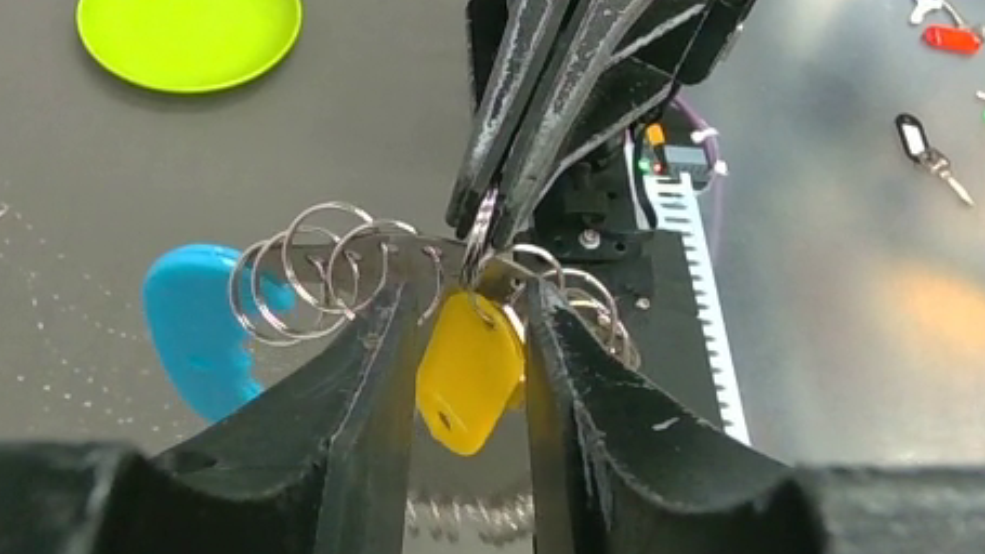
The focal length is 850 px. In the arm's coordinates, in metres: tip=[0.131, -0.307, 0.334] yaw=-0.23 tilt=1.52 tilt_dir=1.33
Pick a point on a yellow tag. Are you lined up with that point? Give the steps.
Yellow tag: pixel (473, 364)
Spot straight below the gripper: (454, 359)
Error right in the picture ≈ 0.004 m
Error up in the picture ≈ 0.001 m
Picture right, in the arm's axes = (cos(yaw), sin(yaw)) = (cos(-0.23), sin(-0.23)) = (0.974, -0.228)
Picture up, in the arm's axes = (-sin(yaw), cos(yaw)) = (0.228, 0.974)
Move = error right × picture right + error up × picture up = 0.004 × (0.974, -0.228) + 0.001 × (0.228, 0.974) = (0.004, 0.000) m
Target = tip + move = (0.131, -0.307) + (0.004, 0.000) = (0.135, -0.307) m
Distance to move = √(0.004² + 0.000²) = 0.004 m
Lined up (within 0.02 m)? 0.004 < 0.02, so yes
